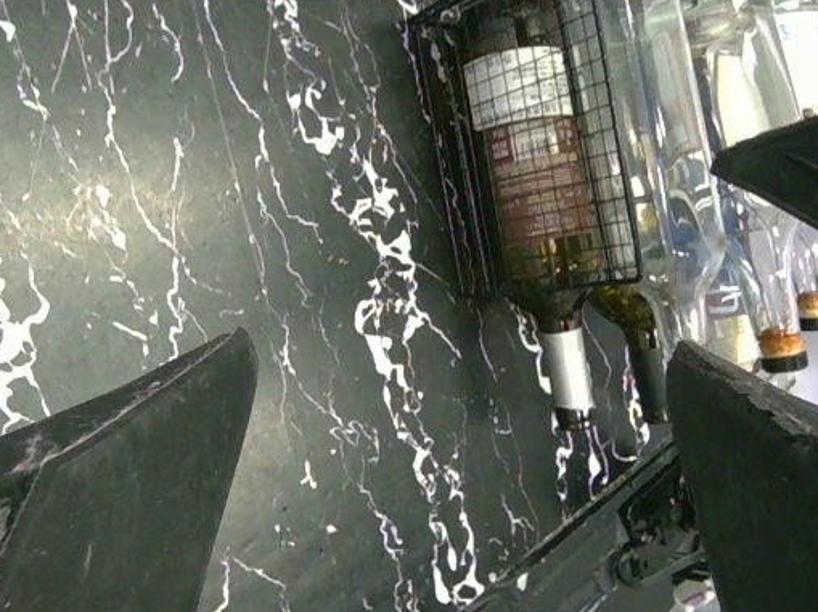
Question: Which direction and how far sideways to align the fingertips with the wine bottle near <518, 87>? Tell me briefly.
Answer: About 0.04 m right.

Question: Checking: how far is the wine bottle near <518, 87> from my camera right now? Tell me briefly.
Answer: About 0.45 m from the camera.

